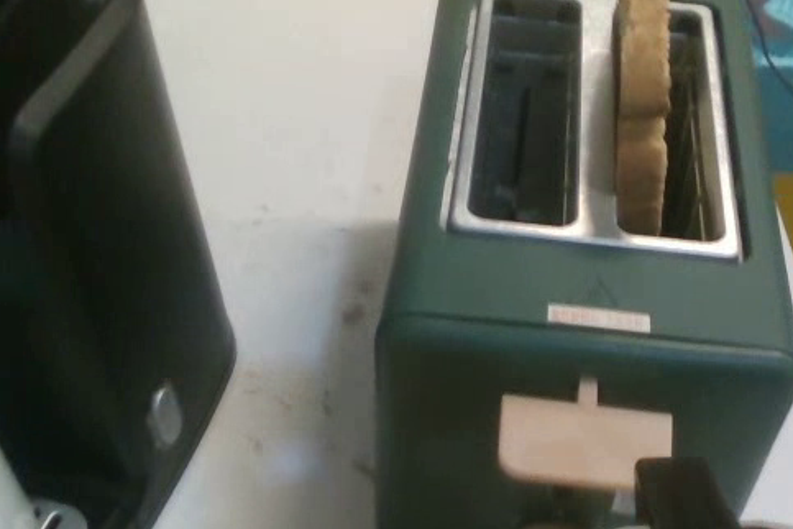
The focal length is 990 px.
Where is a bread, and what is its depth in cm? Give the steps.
Position in the image: (641, 87)
Edges: (618, 96), (669, 97)
Apparent size = √((669 − 618)² + (97 − 96)²) = 51 px
Actual size ≈ 1.5 cm
Depth = focal length × actual size / apparent size = 990 × 1.5 / 51 = 29.1 cm
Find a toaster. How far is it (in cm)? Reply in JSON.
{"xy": [465, 354], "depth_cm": 28.6}
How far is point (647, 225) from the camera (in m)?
0.330
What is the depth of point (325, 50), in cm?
62.8
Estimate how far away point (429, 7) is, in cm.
66.8
